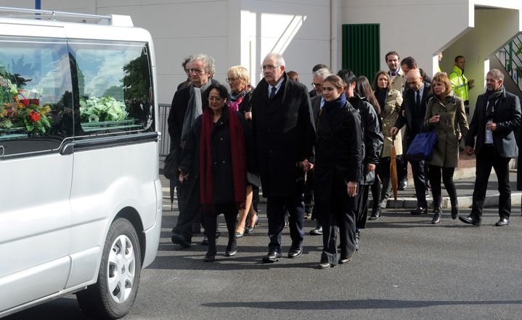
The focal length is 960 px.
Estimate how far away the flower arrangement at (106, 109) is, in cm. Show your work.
Opposite edges: (79, 110), (126, 108)
True size ≈ 33.0 cm
Apparent size = sqrt((126 - 79)^2 + (110 - 108)^2) = 47 px
Distance = focal length * true size / apparent size = 960 * 33.0 / 47 = 674.0 cm
